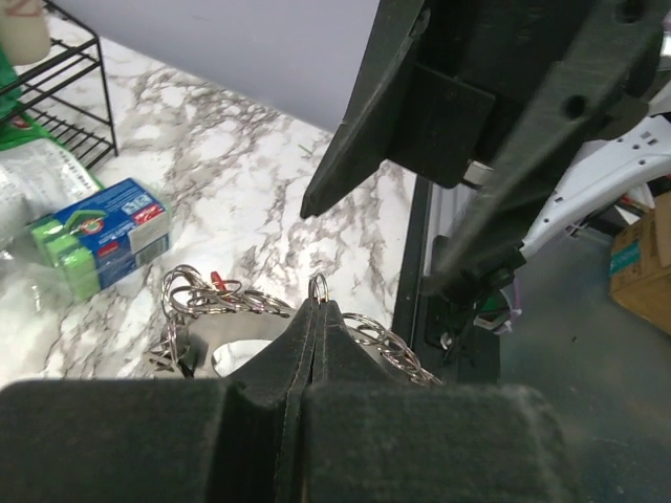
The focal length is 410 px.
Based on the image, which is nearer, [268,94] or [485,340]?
[485,340]

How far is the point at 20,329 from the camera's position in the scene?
40.5 centimetres

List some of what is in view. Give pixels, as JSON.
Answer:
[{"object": "keyring", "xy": [225, 302]}]

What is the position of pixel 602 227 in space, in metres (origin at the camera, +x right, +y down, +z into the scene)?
(0.533, -0.058, 0.822)

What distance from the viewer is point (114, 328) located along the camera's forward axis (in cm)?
43.4

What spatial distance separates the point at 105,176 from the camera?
539 mm

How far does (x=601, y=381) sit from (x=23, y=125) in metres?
0.809

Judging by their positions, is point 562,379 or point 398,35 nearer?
point 398,35

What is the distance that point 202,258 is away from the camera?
516 millimetres

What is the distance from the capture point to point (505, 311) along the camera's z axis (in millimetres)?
615

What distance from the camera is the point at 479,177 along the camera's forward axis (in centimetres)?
20.0

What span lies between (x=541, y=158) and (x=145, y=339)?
426 millimetres

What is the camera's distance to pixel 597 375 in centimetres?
61.1

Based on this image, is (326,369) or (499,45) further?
(499,45)

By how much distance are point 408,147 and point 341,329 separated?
0.126 m

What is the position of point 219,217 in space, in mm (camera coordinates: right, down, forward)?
(-162, -53, 561)

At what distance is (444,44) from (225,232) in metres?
0.426

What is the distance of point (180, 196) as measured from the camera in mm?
559
